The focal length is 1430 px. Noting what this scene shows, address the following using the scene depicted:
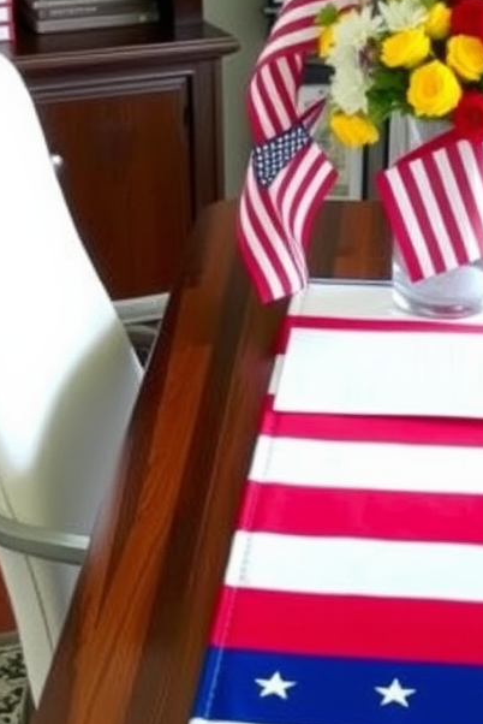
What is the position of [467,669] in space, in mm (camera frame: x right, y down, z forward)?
(161, 218, 1010)

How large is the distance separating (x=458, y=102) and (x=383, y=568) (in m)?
0.47

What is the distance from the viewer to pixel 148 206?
2.70 meters

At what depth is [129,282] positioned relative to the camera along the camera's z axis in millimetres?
2755

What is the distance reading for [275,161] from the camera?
1.51 m

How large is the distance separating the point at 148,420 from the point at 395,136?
5.26 feet

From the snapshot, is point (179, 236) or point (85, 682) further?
point (179, 236)

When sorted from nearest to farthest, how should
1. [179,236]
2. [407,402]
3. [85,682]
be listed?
1. [85,682]
2. [407,402]
3. [179,236]

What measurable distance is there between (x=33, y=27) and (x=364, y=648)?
1896 millimetres

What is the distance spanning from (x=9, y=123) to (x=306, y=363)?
16.2 inches

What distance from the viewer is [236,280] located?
1.65 metres

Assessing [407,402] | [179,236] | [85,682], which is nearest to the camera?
[85,682]

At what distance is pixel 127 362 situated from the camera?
5.41 feet

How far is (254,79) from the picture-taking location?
157cm

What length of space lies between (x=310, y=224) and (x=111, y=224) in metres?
1.03

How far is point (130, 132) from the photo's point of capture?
2.64 meters

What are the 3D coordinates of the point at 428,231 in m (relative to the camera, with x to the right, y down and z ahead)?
(0.19, -0.13, 1.43)

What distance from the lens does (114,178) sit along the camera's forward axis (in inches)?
105

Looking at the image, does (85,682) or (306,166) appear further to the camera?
(306,166)

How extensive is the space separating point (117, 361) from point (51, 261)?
0.51ft

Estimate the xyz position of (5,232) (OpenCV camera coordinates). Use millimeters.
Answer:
(-235, -129, 1432)

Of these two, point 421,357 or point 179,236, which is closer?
point 421,357

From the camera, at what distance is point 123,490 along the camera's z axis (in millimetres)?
1257
